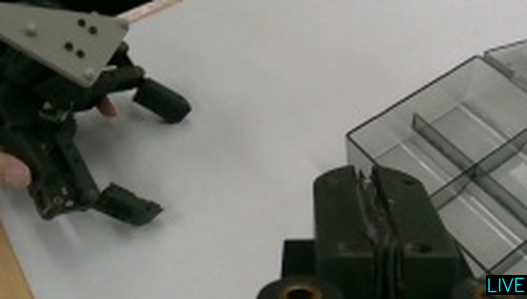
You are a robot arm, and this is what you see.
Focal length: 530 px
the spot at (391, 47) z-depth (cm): 45.8
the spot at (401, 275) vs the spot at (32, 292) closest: spot at (401, 275)
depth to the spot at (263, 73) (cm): 45.7
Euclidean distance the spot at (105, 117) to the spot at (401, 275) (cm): 40.4
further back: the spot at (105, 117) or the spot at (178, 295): spot at (105, 117)
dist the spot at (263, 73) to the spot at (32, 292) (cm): 24.0
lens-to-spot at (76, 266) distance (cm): 36.5
